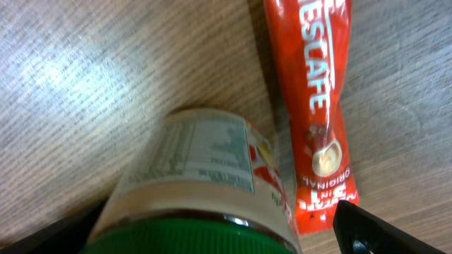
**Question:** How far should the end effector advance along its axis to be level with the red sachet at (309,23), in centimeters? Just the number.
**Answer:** 1.2

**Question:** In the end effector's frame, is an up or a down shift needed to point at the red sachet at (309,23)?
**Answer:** up

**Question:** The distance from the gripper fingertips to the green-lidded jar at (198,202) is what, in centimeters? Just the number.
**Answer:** 3.9

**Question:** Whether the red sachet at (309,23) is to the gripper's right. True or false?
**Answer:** True

